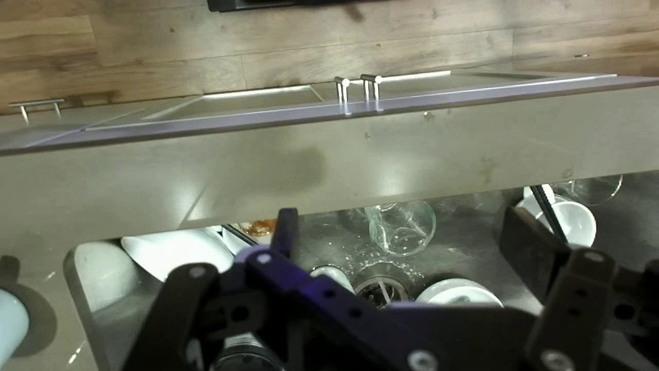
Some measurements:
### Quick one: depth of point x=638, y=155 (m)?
0.414 meters

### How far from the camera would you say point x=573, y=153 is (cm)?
40.4 centimeters

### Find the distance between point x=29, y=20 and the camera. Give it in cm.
110.5 centimeters

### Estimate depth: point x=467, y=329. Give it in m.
0.088 meters

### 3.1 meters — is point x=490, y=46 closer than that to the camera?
Yep

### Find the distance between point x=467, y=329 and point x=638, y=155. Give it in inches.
17.7 inches

